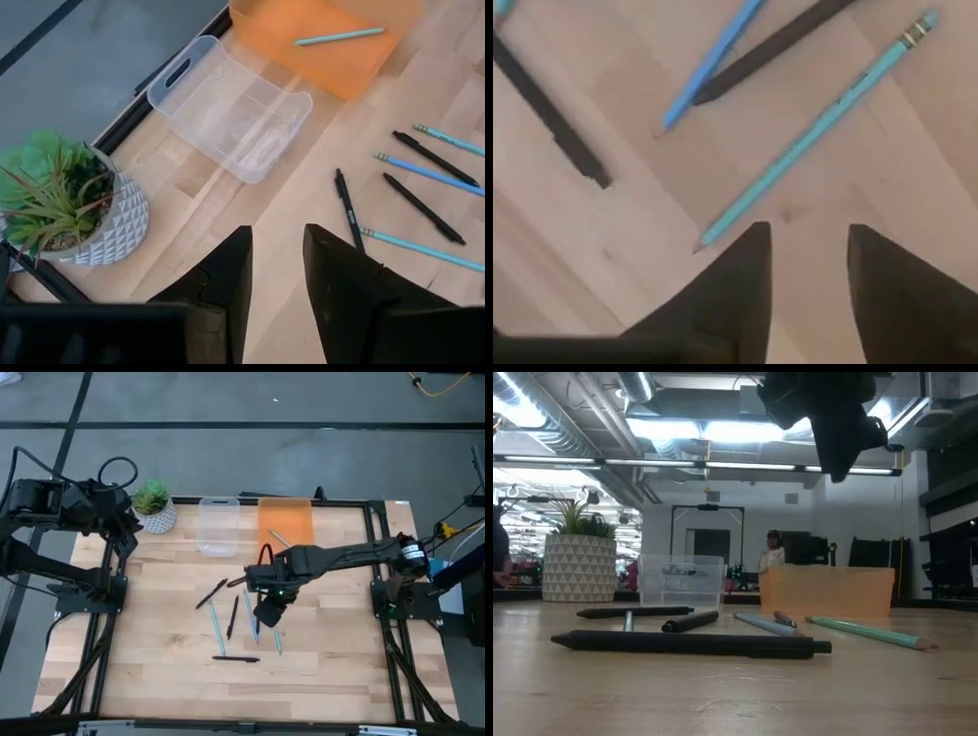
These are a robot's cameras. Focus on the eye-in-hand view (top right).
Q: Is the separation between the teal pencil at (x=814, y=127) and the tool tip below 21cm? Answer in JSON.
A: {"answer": true}
